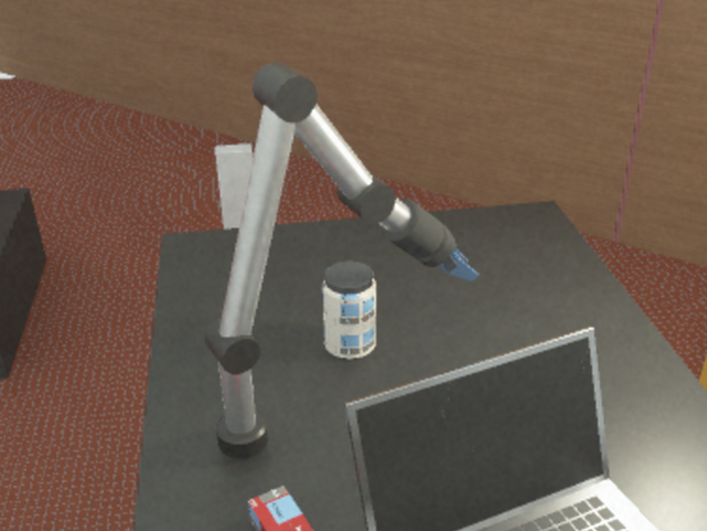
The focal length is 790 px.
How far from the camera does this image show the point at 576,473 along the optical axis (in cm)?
99.8

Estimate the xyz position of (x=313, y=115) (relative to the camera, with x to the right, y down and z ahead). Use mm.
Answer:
(-45, -166, 882)

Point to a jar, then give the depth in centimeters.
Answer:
(350, 309), 118.5 centimeters

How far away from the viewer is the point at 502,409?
943 mm

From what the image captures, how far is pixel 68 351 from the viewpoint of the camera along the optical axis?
262.4 centimetres

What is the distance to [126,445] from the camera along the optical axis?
2.260m

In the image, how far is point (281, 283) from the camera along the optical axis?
142.3cm

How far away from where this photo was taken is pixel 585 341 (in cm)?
97.5

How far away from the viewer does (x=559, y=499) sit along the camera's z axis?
39.04 inches

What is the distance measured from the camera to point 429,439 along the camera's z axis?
0.910 metres
